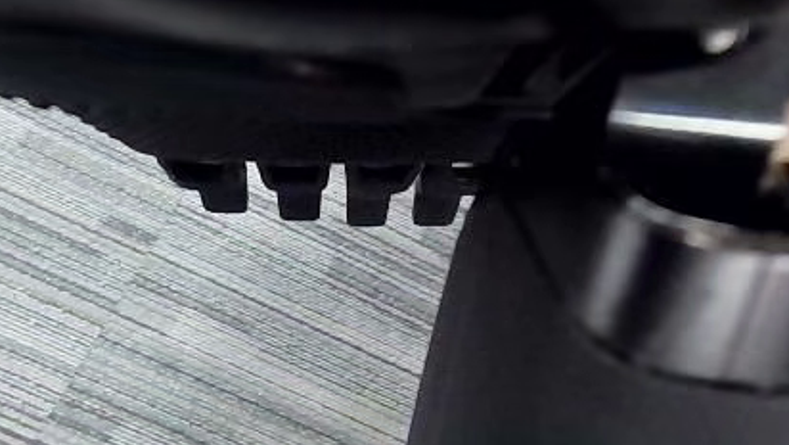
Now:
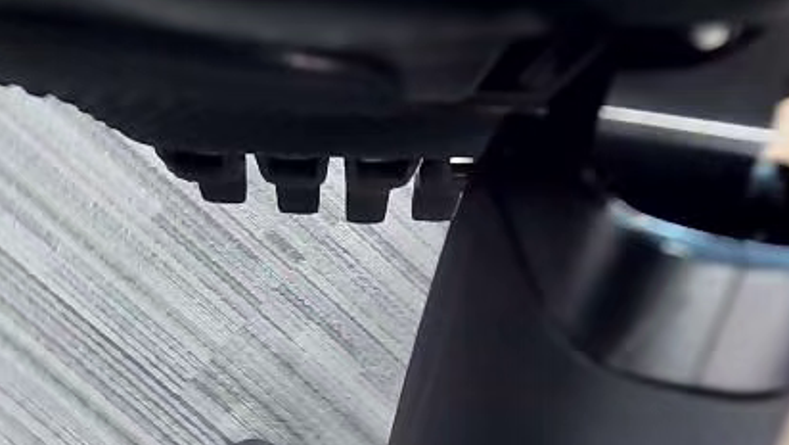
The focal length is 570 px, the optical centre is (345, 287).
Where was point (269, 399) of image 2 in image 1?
[155, 412]
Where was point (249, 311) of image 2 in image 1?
[104, 316]
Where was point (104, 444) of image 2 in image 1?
out of view
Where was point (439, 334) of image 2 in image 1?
on the gripper
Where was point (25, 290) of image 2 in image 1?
out of view
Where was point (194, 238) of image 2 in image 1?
[11, 250]
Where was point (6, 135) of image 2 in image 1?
out of view
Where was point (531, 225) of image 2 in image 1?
on the gripper
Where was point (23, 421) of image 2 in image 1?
out of view
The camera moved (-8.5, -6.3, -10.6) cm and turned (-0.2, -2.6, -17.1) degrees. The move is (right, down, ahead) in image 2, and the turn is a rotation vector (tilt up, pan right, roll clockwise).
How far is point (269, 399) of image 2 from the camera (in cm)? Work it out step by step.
In image 1: (155, 412)
Lens distortion: small
Corrected for the turn = (155, 412) rotated by (0.2, 2.6, 17.1) degrees = (156, 351)
Shift in x = 156 − 269 = -113 px
Pixels from centre = 156 − 345 = -189 px
Depth = (focal length × move right − pixels from centre × move ahead) / shift = (570 × (-8.5) − (-189) × (-10.6)) / (-113) = (-4845 − 2003.4) / (-113) = -6848.4 / (-113) = 60.6 cm
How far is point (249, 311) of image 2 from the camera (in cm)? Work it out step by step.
In image 1: (104, 316)
Lens distortion: small
Corrected for the turn = (104, 316) rotated by (0.2, 2.6, 17.1) degrees = (136, 246)
Shift in x = 136 − 249 = -113 px
Pixels from centre = 136 − 345 = -209 px
Depth = (focal length × move right − pixels from centre × move ahead) / shift = (570 × (-8.5) − (-209) × (-10.6)) / (-113) = (-4845 − 2215.4) / (-113) = -7060.4 / (-113) = 62.5 cm
